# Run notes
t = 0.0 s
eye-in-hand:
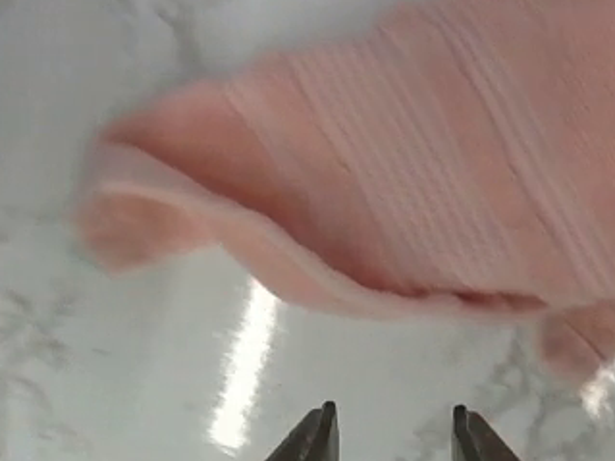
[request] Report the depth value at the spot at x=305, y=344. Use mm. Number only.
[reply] 256
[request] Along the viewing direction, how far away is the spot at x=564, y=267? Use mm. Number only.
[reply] 190
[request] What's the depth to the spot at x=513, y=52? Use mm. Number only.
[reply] 206
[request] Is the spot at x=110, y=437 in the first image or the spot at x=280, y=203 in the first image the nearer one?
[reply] spot at x=280, y=203 in the first image
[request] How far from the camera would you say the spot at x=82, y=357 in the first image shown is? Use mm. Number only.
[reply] 279
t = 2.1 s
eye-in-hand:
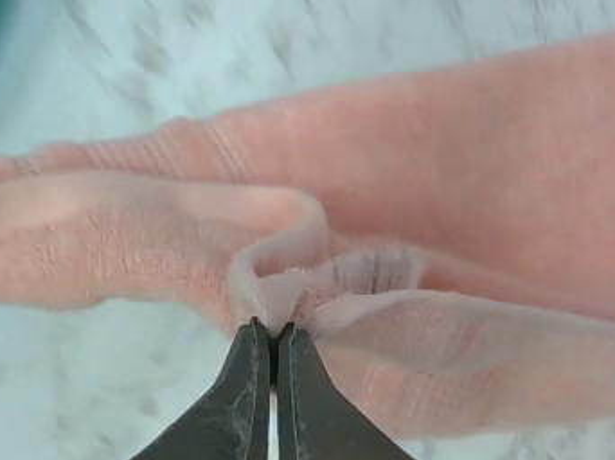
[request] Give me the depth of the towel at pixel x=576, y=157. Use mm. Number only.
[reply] 354
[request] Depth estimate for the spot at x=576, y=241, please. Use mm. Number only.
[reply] 345
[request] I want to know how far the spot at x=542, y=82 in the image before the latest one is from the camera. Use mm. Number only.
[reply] 200
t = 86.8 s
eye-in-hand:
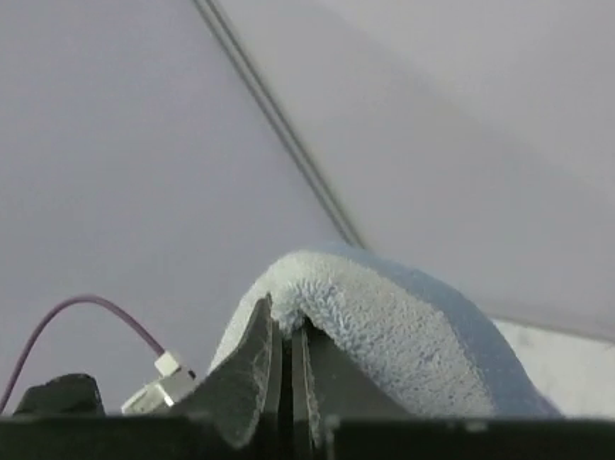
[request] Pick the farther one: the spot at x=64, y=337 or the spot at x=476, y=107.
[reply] spot at x=64, y=337
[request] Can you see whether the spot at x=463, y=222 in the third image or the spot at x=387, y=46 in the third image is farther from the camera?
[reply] spot at x=463, y=222 in the third image
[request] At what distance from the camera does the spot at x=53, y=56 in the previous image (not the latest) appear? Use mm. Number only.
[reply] 506
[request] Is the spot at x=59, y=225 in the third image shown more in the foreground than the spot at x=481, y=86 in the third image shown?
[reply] no
